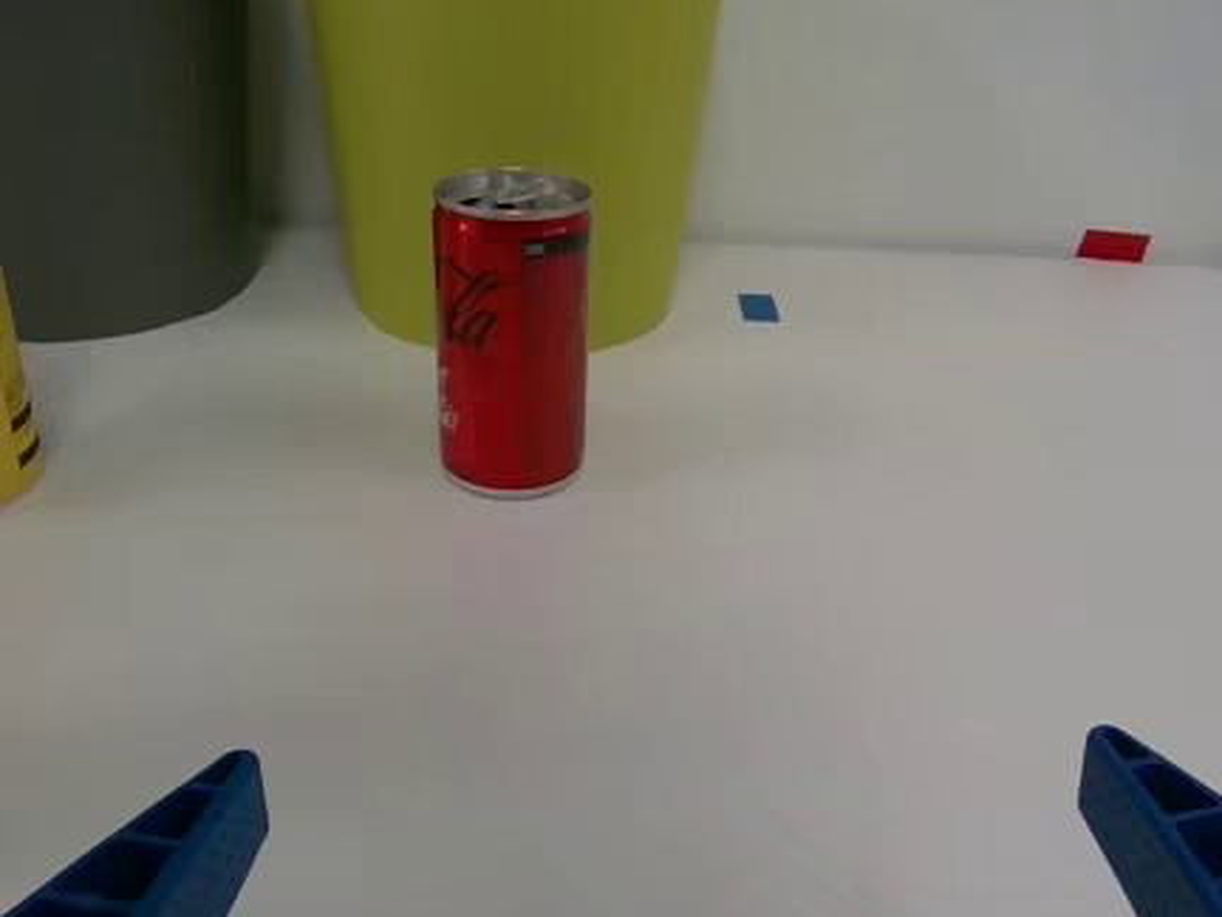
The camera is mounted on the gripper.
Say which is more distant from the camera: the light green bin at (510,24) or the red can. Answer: the light green bin
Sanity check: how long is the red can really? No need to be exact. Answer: 11 centimeters
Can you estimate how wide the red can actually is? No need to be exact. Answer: 5 centimeters
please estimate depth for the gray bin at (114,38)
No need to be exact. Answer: 44 centimeters
